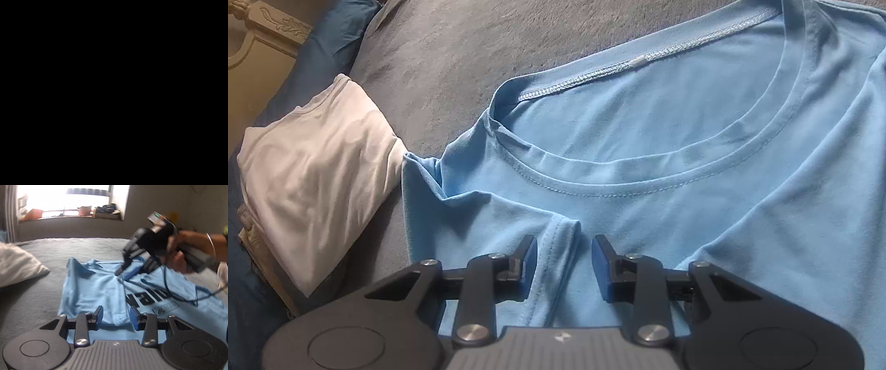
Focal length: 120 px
[request] The grey bedspread at 29,299 from the point at 111,188, distance? [m] Format: JSON
[reply] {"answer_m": 2.28}
[request] The light blue T-shirt at 96,290 from the point at 180,244, distance? [m] Format: JSON
[reply] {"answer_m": 0.20}
[request] The point at 78,203 from the point at 107,193, distance? [m] Format: JSON
[reply] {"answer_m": 0.56}
[request] The point at 182,228 from the point at 159,254, distance? [m] Format: JSON
[reply] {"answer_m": 1.81}
[request] Estimate the distance from the camera to the grey bedspread at 29,299. [m] Format: JSON
[reply] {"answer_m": 0.20}
[request] Estimate how far from the lens the point at 180,244 is. [m] Format: JSON
[reply] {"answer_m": 0.19}
